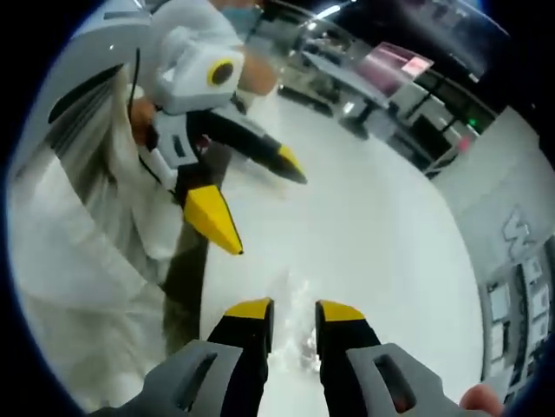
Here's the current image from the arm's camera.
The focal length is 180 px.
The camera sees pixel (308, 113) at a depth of 40.9 cm.
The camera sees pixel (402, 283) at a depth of 23.9 cm.
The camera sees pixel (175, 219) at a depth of 29.2 cm.
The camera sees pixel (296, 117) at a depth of 35.9 cm.
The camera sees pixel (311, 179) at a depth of 26.3 cm.
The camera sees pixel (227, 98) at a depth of 15.3 cm.
